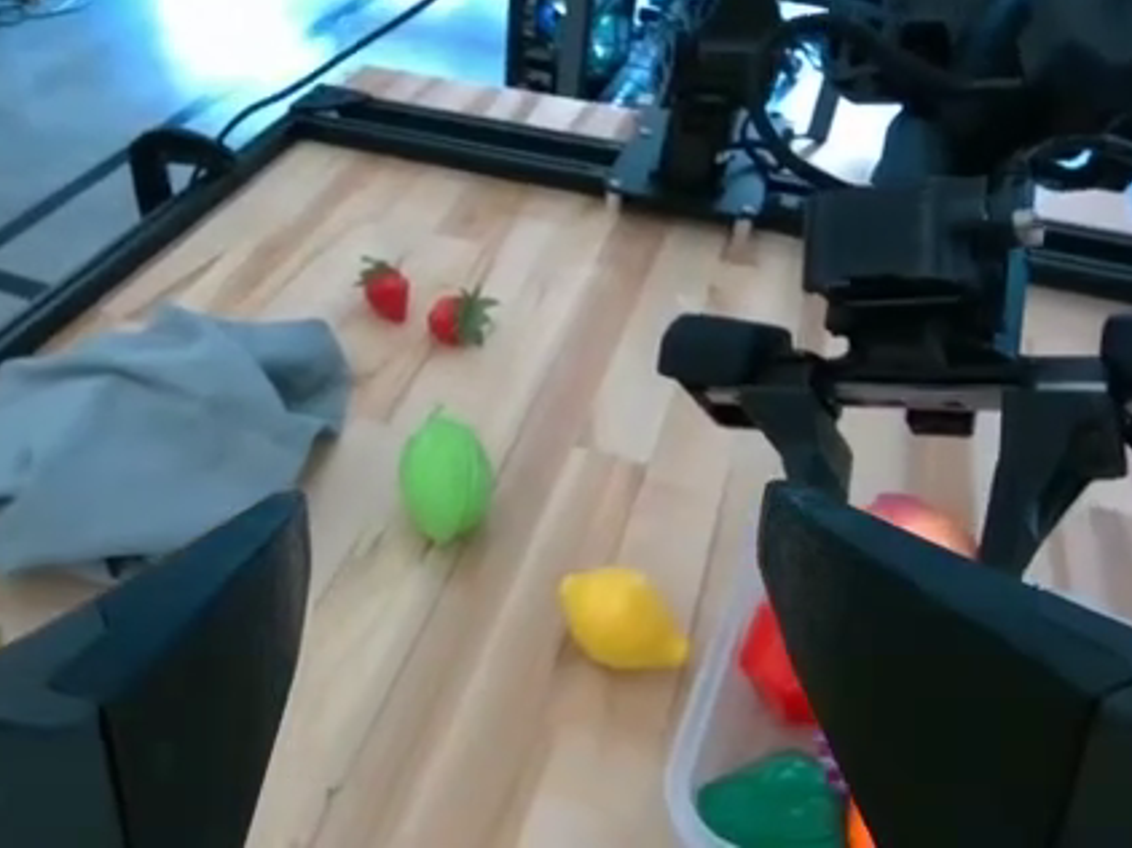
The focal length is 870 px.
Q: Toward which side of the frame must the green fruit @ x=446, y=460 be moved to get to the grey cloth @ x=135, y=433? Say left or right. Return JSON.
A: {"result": "left"}
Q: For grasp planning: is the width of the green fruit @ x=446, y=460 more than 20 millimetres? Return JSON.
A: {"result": true}
